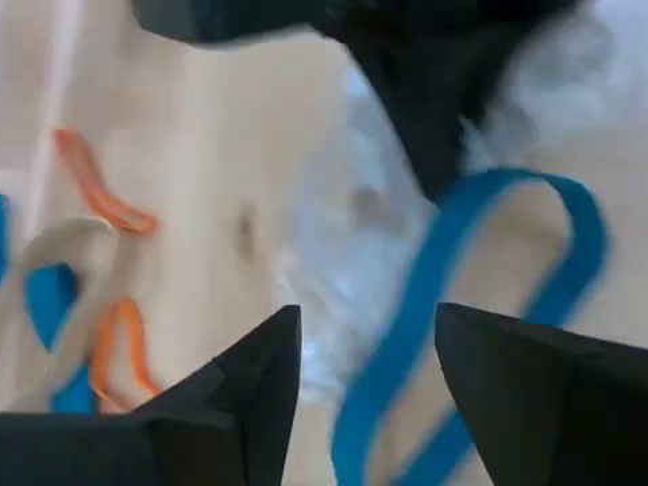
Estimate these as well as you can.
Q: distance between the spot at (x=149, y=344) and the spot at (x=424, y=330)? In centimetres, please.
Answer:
12.8 centimetres
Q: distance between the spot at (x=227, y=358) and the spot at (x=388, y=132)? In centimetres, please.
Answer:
15.0 centimetres
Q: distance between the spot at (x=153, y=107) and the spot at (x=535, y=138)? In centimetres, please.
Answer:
18.7 centimetres
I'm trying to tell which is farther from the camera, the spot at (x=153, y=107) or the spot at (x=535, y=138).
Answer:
the spot at (x=153, y=107)
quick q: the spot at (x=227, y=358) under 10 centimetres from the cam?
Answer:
yes
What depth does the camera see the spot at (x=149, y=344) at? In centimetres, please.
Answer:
20.7 centimetres
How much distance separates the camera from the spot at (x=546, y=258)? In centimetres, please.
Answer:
17.5 centimetres
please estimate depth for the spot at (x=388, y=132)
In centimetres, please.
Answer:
19.9 centimetres
